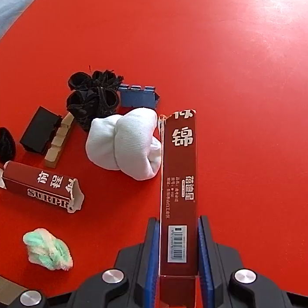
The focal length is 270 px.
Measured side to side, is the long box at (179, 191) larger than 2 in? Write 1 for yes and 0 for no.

0

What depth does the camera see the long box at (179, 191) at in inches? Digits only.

4.7

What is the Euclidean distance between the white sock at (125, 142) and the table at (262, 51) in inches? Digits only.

7.0

